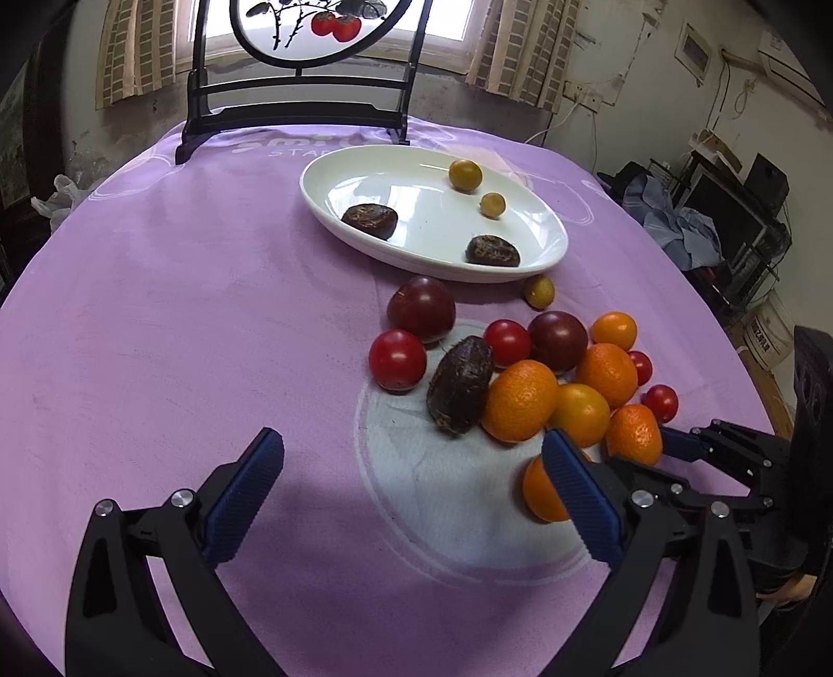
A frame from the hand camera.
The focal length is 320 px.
Query: From this vantage point, how far off is the white oval plate @ (406, 179)? Answer in centimetres. Use a full sentence.
Result: Relative to the camera, the white oval plate @ (406, 179) sits at a depth of 32.8 cm.
Query: From this vantage point, how far off is the dark brown wrinkled fruit @ (458, 389)? Answer in centimetres. Use a full sentence.
Result: Relative to the camera, the dark brown wrinkled fruit @ (458, 389) sits at a depth of 14.1 cm.
Query: What's the dark brown wrinkled fruit @ (458, 389)'s width? Answer in centimetres. Use a full sentence.
Result: The true width of the dark brown wrinkled fruit @ (458, 389) is 2.7 cm.
